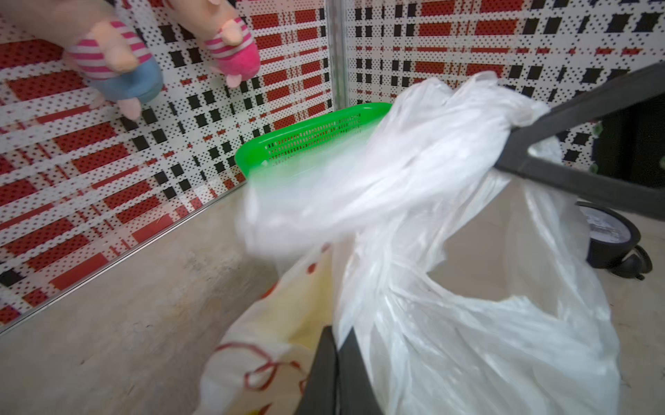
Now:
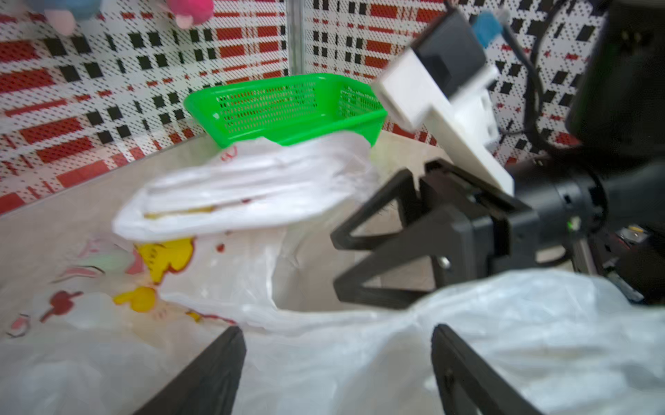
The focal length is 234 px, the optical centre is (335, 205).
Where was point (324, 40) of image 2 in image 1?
[368, 67]
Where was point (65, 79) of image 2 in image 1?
[137, 148]
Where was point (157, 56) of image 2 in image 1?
[211, 112]
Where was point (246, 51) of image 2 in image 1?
[291, 90]
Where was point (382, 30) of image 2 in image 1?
[433, 49]
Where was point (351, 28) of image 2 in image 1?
[397, 52]
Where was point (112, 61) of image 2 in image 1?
[174, 125]
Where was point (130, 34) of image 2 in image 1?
[188, 98]
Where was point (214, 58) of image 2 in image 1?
[262, 103]
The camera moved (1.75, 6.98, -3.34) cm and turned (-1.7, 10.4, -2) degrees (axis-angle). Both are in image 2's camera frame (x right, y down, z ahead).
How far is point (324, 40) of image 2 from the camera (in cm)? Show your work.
Match in image 1: (368, 67)
Lens distortion: small, but non-square pixels can throw off triangulation
Estimated depth ≈ 65.9 cm
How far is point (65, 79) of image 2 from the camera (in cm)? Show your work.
Match in image 1: (137, 148)
Lens distortion: small, but non-square pixels can throw off triangulation
Estimated depth ≈ 36.4 cm
